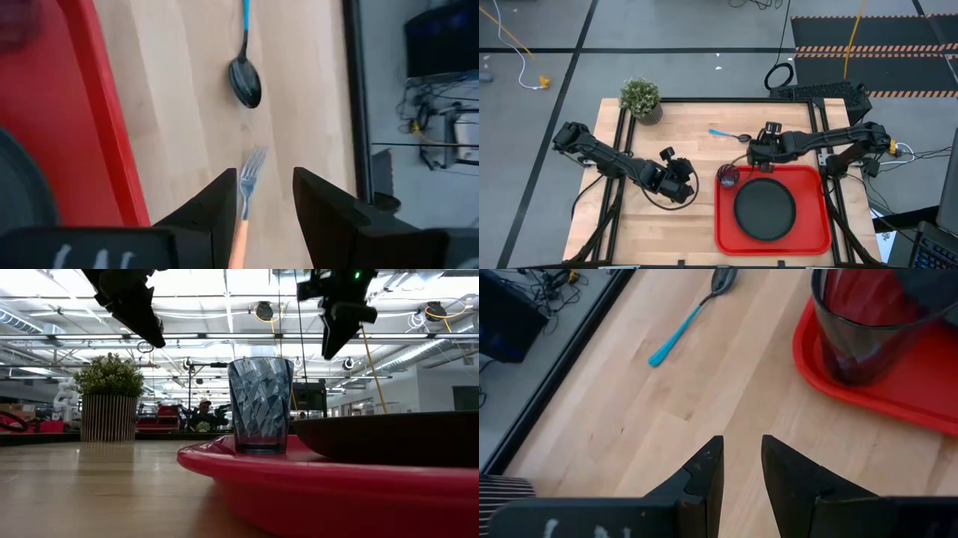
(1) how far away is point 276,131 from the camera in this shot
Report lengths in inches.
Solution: Looks like 12.0 inches.
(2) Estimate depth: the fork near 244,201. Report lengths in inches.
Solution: I'd estimate 11.3 inches.
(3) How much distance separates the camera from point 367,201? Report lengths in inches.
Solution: Roughly 15.6 inches from the viewpoint.
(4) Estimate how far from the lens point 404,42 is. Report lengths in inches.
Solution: The depth is 75.7 inches.
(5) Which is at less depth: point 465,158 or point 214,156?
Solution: That's point 214,156.
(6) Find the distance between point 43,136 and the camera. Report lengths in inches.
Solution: Its depth is about 7.4 inches.
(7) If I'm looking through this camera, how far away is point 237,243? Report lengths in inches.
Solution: That's 11.3 inches.
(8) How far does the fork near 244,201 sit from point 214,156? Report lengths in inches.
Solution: Looks like 2.8 inches.
